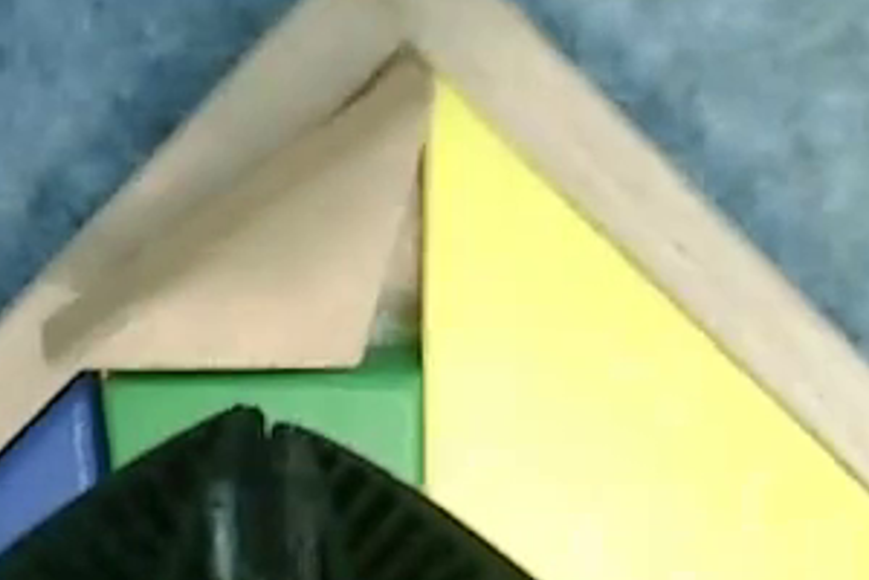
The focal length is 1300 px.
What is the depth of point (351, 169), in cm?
13.8
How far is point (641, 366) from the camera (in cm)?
14.5
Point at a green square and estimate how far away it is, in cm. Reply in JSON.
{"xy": [340, 407], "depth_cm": 14.6}
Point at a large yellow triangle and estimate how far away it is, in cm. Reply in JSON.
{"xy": [586, 384], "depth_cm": 14.5}
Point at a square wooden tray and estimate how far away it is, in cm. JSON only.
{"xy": [731, 276], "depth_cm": 14.1}
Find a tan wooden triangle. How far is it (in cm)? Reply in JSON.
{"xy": [282, 250], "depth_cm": 14.1}
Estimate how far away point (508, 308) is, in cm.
14.2
